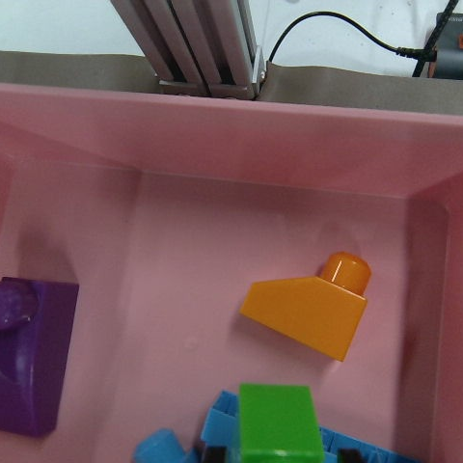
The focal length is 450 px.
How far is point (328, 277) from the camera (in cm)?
26.0
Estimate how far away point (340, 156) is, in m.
0.237
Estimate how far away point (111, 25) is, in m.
0.462
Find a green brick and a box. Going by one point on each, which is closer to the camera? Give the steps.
Green brick: pixel (279, 428), depth ≈ 14.9 cm
Box: pixel (159, 202), depth ≈ 30.5 cm
Depths: 14.9 < 30.5
Answer: green brick
